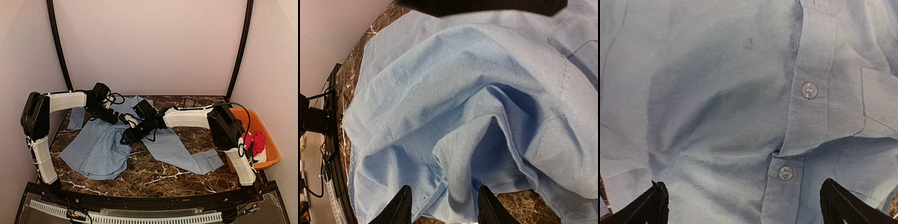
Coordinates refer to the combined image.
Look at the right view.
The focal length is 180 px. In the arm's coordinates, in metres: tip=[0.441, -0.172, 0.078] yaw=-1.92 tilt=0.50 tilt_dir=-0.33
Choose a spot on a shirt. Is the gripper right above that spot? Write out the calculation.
Shirt: pixel (708, 101)
Going straight down, the gripper lands at: (745, 165)
Error right in the picture ≈ -0.029 m
Error up in the picture ≈ 0.054 m
Picture right, in the arm's axes = (cos(yaw), sin(yaw)) = (cos(-1.92), sin(-1.92)) = (-0.342, -0.940)
Picture up, in the arm's axes = (-sin(yaw), cos(yaw)) = (0.940, -0.342)
Move = error right * picture right + error up * picture up = -0.029 * (-0.342, -0.940) + 0.054 * (0.940, -0.342) = (0.061, 0.009) m
Goal = tip + move = (0.441, -0.172) + (0.061, 0.009) = (0.502, -0.163) m
Distance to move = sqrt(0.061^2 + 0.009^2) = 0.062 m
Lined up (within 0.02 m)? 0.062 >= 0.02, so no
